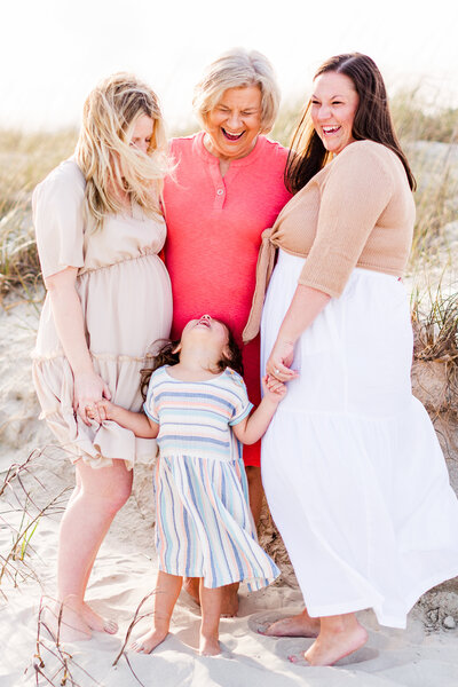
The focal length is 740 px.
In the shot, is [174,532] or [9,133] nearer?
[174,532]

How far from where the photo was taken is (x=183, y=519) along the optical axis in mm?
2836

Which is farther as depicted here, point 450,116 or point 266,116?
point 450,116

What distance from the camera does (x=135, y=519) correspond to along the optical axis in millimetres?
4172

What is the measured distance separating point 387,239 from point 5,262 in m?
3.41

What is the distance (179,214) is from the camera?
120 inches

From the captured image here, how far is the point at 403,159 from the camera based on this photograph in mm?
2795

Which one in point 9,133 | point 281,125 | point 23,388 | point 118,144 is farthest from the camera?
point 9,133

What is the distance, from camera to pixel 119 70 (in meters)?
2.83

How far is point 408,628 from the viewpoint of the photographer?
3.22 meters

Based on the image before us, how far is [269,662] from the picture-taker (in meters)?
2.79

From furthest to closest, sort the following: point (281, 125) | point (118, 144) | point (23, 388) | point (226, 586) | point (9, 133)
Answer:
point (9, 133) → point (281, 125) → point (23, 388) → point (226, 586) → point (118, 144)

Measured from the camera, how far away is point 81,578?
2924 millimetres

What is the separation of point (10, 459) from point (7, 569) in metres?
1.22

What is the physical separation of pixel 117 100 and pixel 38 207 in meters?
0.49

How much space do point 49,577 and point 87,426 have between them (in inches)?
39.4

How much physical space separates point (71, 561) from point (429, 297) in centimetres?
226

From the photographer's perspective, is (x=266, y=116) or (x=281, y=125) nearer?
(x=266, y=116)

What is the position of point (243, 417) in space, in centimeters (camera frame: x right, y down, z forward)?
(6, 29, 287)

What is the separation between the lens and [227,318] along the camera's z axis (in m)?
3.08

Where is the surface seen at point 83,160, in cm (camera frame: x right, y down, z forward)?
(-56, -70, 282)

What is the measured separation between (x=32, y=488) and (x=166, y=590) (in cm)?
170

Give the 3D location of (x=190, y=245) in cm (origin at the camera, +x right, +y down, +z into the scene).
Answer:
(-16, -40, 305)
